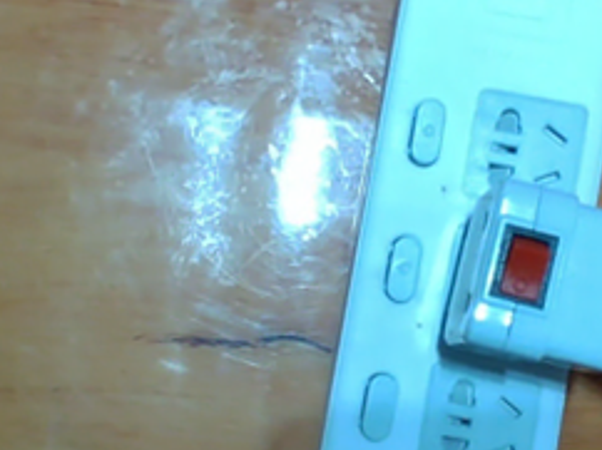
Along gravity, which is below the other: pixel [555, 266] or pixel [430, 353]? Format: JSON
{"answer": "pixel [430, 353]"}
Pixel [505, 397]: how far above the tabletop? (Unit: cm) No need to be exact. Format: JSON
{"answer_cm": 3}
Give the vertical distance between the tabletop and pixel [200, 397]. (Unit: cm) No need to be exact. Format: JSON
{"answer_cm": 0}
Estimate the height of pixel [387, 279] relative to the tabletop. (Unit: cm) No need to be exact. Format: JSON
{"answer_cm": 3}
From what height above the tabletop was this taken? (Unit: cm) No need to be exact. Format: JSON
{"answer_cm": 37}
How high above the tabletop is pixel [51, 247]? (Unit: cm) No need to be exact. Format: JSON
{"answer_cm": 0}
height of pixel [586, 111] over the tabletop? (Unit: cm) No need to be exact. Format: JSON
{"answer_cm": 3}
